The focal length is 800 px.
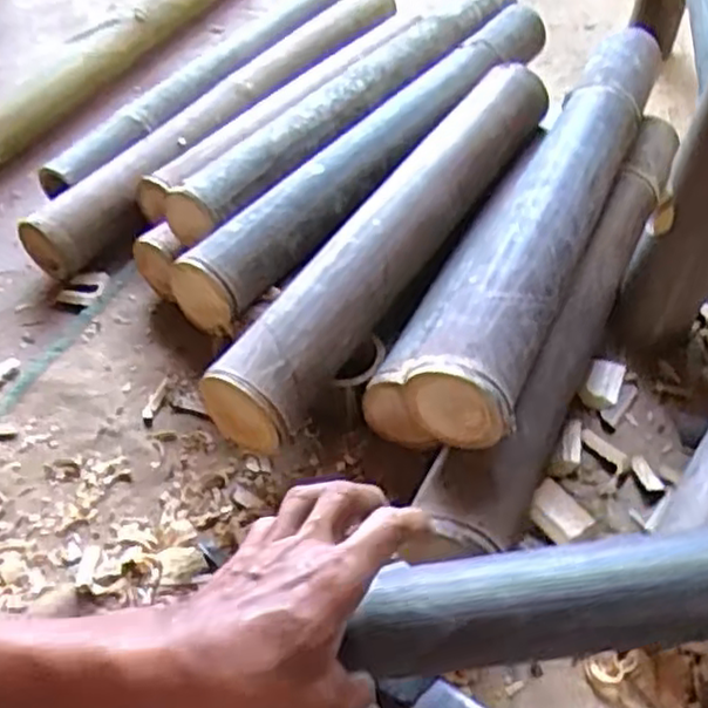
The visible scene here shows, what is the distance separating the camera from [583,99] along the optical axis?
823mm

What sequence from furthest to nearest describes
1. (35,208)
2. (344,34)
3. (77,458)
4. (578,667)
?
(344,34), (35,208), (77,458), (578,667)

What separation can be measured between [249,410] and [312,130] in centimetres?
35.3

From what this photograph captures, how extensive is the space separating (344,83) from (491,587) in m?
0.594

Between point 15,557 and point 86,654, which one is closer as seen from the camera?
point 86,654

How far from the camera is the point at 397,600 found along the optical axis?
493mm

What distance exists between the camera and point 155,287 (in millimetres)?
861

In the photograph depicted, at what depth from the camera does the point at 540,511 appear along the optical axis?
0.639m

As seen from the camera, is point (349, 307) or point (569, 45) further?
point (569, 45)

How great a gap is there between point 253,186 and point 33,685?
0.547 m

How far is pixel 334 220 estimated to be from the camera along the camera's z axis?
0.756 m

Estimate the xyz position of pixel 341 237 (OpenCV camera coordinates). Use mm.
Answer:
(-11, -104, 718)

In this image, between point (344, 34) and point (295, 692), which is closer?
point (295, 692)

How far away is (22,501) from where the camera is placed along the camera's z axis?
69.6 centimetres

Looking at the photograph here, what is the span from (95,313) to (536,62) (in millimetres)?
672

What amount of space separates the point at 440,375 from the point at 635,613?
198mm

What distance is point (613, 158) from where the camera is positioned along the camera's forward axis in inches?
30.78

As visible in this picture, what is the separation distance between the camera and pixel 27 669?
0.338 m

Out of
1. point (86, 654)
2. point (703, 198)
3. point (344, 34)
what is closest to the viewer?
point (86, 654)

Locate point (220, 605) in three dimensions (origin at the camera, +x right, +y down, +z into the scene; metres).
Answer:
(-0.065, 0.124, 0.397)

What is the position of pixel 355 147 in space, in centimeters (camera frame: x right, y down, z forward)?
(0.2, -21.2, 81.8)

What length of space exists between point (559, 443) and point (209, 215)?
0.390m

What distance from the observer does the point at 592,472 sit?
67.4 cm
